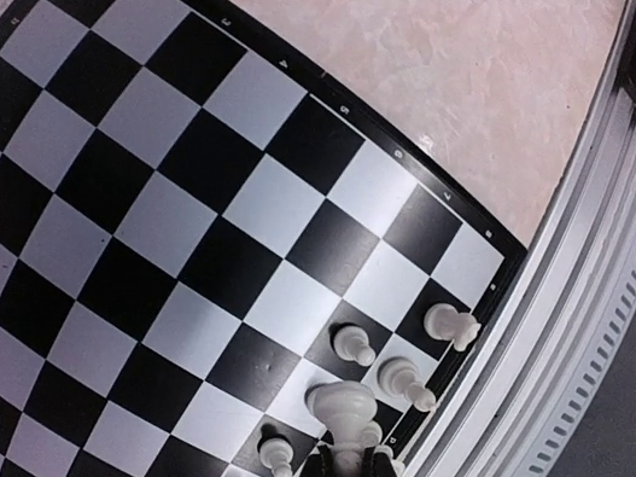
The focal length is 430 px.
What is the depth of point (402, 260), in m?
0.195
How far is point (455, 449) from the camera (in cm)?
24.0
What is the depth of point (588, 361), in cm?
26.5
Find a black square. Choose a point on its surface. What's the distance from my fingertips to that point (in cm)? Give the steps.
Where the fingertips would meet: at (345, 470), depth ≈ 9.4 cm
Black square: at (313, 144), depth ≈ 17.6 cm
Forward = object depth - fingertip depth = 17.6 - 9.4 = 8.2 cm
Right of the fingertips ≈ -1.3 cm
Down from the fingertips ≈ -9.9 cm
Total distance = √(forward² + right² + down²) = √(8.2² + (-1.3)² + (-9.9)²) = 12.9 cm
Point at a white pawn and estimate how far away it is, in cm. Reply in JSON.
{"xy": [444, 324], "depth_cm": 19.0}
